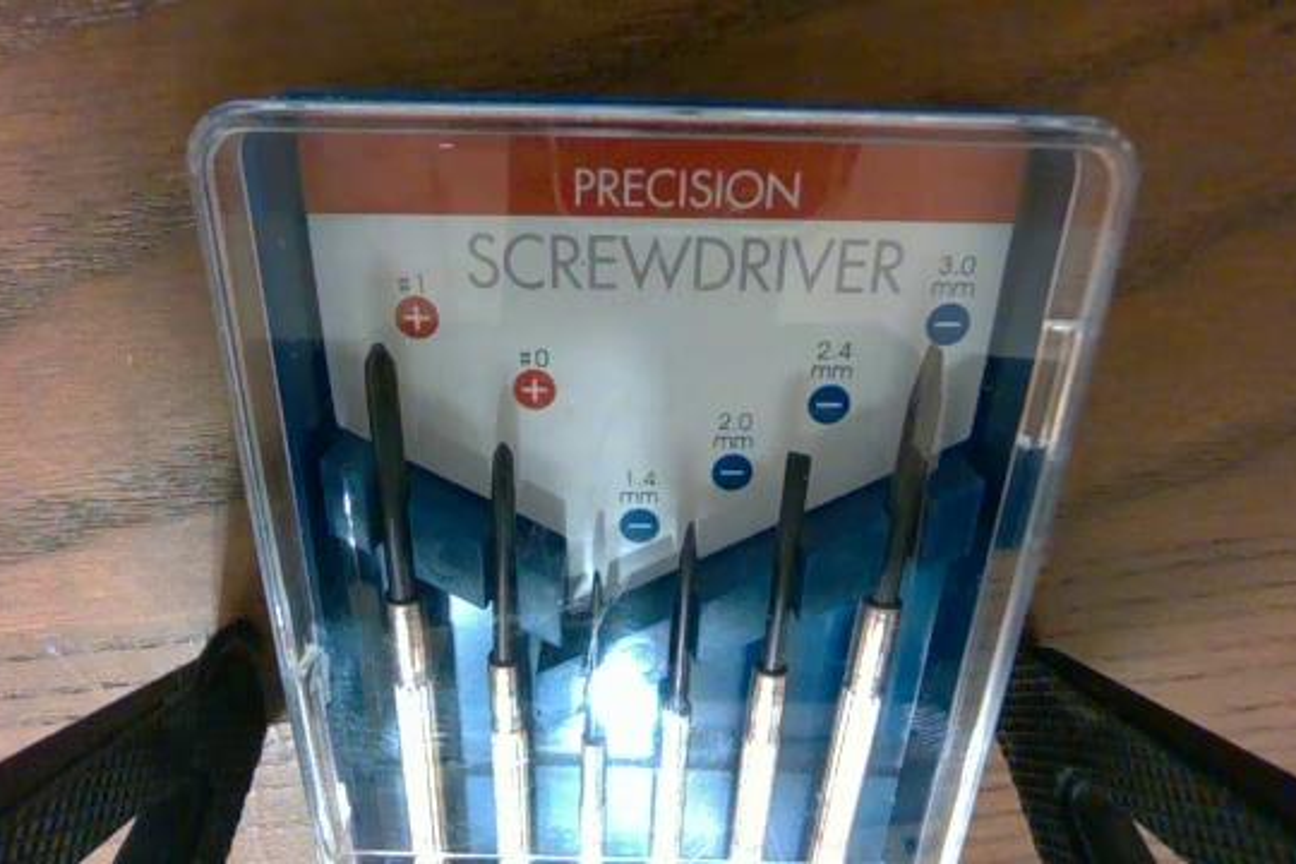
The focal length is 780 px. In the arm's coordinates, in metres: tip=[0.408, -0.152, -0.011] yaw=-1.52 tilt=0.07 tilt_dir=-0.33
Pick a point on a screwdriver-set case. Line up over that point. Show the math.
Screwdriver-set case: at (661, 349)
Going straight down, the gripper lands at: (622, 714)
Error right in the image ≈ 0.003 m
Error up in the image ≈ 0.047 m
Image right, in the arm's axes = (cos(yaw), sin(yaw)) = (cos(-1.52), sin(-1.52)) = (0.051, -0.999)
Image up, in the arm's axes = (-sin(yaw), cos(yaw)) = (0.999, 0.051)
Move = error right × image right + error up × image up = 0.003 × (0.051, -0.999) + 0.047 × (0.999, 0.051) = (0.047, -0.001) m
New position = tip + move = (0.408, -0.152) + (0.047, -0.001) = (0.455, -0.153) m
Length of the move = √(0.047² + (-0.001)²) = 0.047 m
Lined up before the move (within 0.02 m)? 0.047 ≥ 0.02, so no
